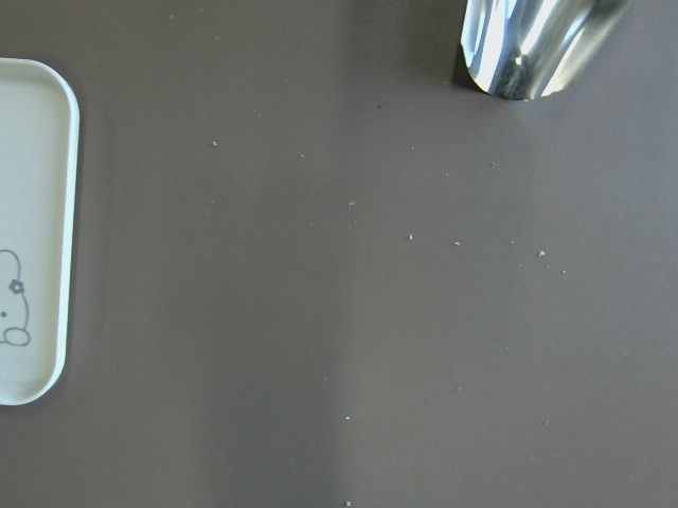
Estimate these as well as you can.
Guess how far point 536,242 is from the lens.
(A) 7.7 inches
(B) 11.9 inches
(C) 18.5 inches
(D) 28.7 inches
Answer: (B)
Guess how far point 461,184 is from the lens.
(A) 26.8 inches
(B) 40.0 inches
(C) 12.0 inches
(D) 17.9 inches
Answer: (C)
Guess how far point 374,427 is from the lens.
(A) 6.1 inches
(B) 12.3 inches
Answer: (B)
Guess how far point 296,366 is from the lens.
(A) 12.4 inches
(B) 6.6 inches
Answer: (A)
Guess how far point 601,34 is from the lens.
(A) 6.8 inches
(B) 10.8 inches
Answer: (B)
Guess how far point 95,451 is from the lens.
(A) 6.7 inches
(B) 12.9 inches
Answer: (B)
